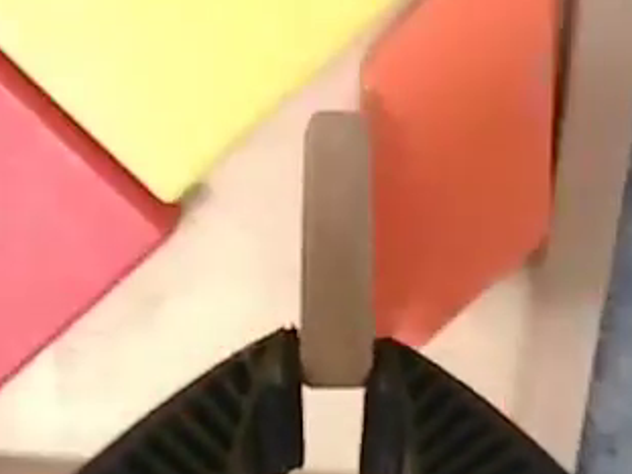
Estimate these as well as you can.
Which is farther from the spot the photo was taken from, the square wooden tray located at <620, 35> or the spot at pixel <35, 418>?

the spot at pixel <35, 418>

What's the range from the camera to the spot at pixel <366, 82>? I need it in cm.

12.3 centimeters

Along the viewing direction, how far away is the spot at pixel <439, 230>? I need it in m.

0.130 meters

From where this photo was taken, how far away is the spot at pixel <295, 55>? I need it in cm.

12.2 centimeters

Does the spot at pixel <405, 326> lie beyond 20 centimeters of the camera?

no

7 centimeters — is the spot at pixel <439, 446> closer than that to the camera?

no

